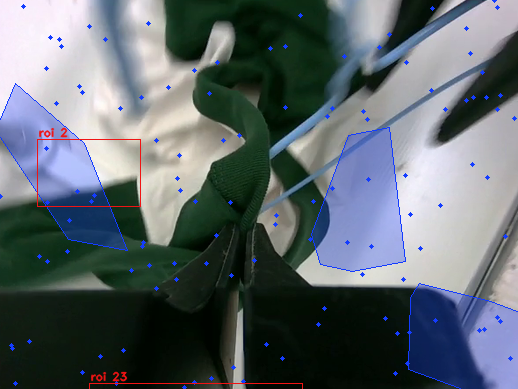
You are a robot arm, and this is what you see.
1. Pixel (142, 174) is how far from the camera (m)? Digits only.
0.333
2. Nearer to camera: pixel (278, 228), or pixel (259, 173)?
pixel (259, 173)
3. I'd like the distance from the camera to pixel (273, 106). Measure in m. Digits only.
0.293
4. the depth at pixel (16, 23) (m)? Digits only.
0.338
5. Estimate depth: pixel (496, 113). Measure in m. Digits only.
0.338
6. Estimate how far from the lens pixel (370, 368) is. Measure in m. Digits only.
0.030
